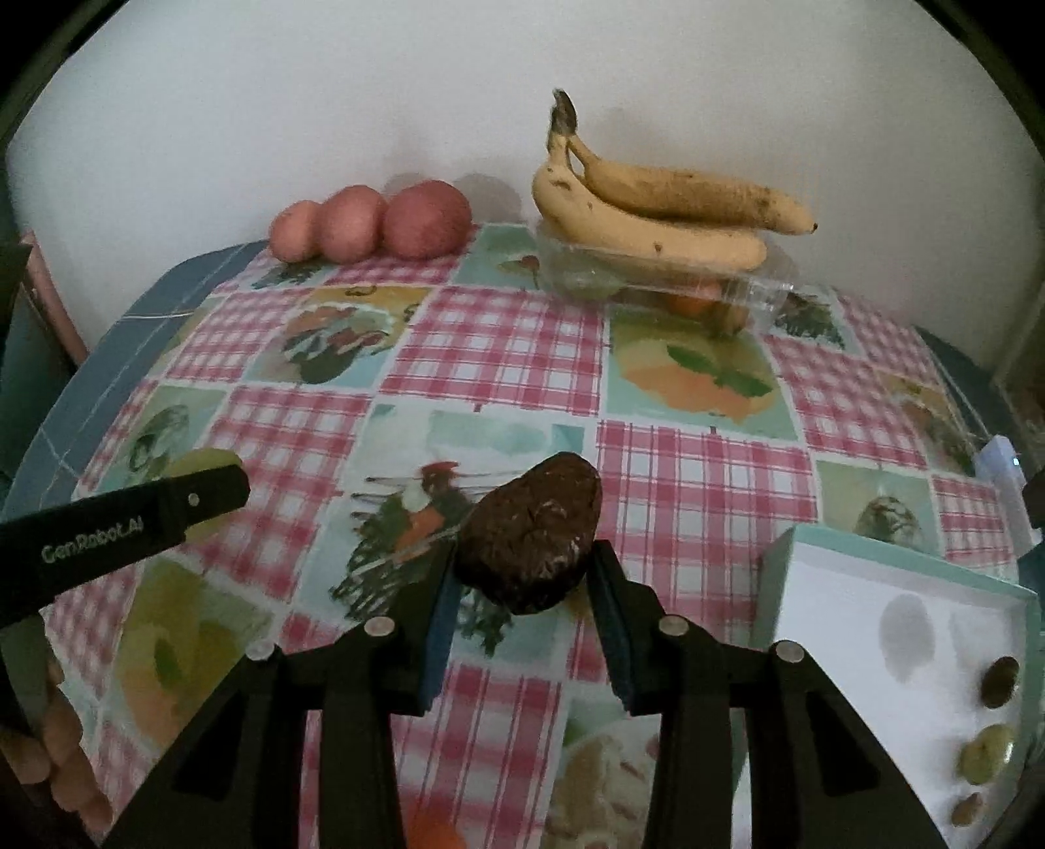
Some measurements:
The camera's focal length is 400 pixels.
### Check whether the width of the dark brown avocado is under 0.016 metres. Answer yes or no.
no

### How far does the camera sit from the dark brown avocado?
0.11 metres

